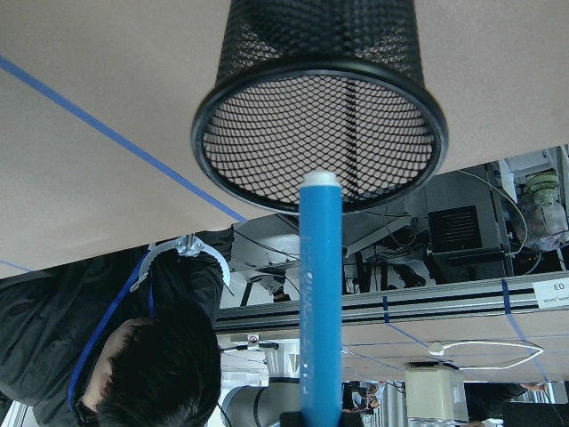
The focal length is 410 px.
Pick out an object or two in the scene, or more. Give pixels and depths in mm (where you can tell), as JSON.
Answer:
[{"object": "blue pen", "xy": [320, 302], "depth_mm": 129}, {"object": "black mesh cup", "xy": [267, 53]}]

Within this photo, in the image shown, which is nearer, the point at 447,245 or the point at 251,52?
the point at 251,52

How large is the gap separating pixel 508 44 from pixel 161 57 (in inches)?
7.49

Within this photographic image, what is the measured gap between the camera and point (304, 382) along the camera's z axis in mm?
134

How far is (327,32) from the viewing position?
13.4cm

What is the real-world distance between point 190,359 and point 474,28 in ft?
2.30

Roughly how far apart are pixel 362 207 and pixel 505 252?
1292mm

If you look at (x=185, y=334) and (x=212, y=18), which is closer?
(x=212, y=18)

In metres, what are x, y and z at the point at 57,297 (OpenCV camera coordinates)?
(-0.455, 0.171, 0.820)

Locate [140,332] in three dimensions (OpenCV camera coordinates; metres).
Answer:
(-0.275, 0.229, 0.779)

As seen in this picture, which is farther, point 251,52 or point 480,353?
point 480,353

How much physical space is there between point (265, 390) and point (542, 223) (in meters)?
1.25

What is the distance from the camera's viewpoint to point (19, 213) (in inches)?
17.42

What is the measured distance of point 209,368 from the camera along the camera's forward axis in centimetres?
77.4

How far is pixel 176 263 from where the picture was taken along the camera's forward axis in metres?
1.03

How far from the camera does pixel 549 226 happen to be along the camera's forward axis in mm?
1611

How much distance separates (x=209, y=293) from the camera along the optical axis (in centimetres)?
103.5

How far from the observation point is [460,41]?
0.21 meters
